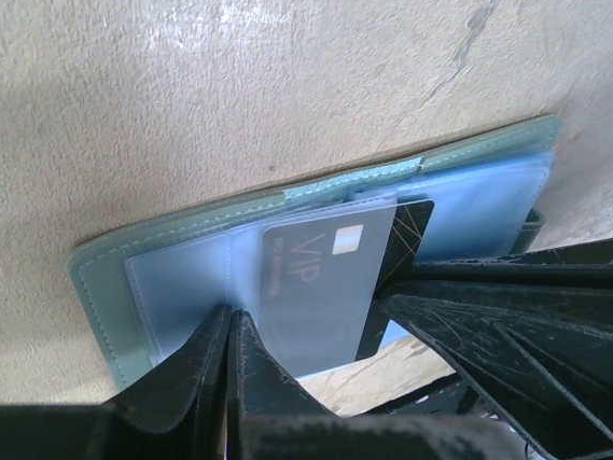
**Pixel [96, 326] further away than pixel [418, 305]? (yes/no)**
no

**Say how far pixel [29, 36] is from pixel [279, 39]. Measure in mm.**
48 mm

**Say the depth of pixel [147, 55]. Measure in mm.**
86 mm

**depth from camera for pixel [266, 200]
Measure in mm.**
124 mm

